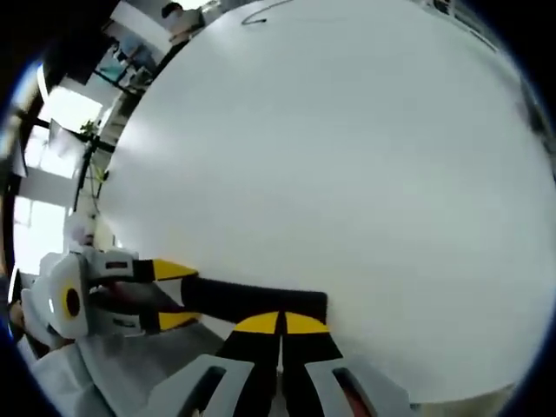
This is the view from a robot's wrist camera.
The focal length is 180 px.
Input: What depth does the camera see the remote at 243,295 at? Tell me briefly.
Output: Roughly 5.7 inches.
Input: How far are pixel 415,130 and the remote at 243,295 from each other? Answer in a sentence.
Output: It comes to 8.6 inches.
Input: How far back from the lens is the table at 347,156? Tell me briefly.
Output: 5.6 inches, roughly.
